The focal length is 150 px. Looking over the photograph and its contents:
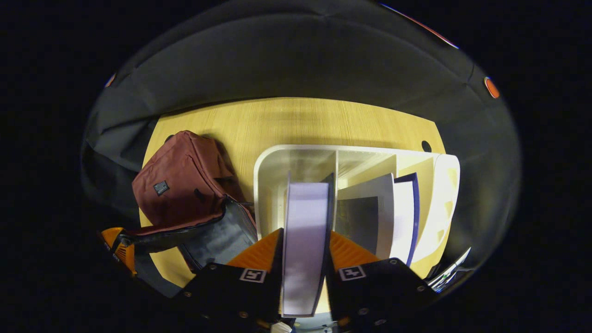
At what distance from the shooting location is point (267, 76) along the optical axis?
0.263 metres

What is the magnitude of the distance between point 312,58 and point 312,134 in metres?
0.204

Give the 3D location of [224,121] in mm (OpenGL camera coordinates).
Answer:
(-199, 152, -354)

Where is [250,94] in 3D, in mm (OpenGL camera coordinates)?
(-120, 228, -332)

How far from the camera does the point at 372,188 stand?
12.6cm

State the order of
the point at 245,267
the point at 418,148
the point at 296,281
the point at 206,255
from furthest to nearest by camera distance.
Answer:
the point at 418,148 > the point at 206,255 > the point at 296,281 > the point at 245,267

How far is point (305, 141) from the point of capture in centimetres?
34.2

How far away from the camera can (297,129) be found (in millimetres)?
349

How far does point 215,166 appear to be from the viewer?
9.65 inches

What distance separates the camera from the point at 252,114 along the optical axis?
35.8cm

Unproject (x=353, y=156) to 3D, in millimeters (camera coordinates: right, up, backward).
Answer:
(68, 19, -167)

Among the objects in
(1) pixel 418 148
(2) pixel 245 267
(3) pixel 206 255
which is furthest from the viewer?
(1) pixel 418 148

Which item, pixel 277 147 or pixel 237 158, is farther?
pixel 237 158

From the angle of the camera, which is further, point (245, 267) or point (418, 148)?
point (418, 148)

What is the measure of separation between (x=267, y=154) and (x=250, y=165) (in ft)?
0.679

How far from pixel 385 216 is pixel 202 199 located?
291 millimetres

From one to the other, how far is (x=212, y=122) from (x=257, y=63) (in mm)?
230

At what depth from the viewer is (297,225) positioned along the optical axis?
0.119m

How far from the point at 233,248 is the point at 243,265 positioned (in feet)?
0.815

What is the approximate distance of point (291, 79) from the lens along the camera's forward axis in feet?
0.930

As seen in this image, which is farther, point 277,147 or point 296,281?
point 277,147

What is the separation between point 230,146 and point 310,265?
1.113 feet

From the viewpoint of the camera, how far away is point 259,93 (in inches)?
13.07
